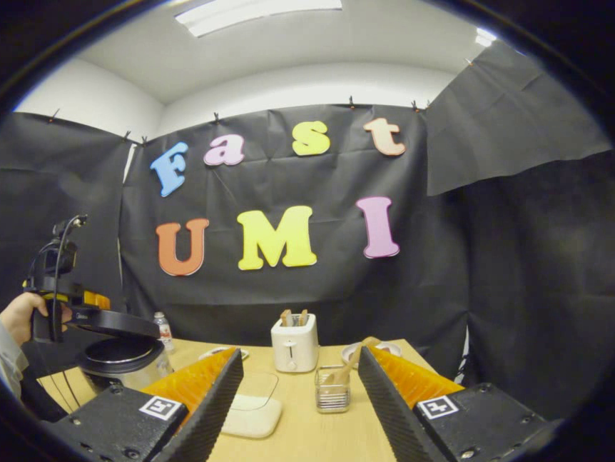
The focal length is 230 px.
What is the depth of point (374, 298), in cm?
98.5
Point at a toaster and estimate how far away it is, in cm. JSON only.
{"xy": [295, 344], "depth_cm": 63.1}
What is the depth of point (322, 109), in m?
1.04
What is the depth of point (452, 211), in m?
0.90
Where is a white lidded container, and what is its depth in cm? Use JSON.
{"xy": [251, 414], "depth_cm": 38.9}
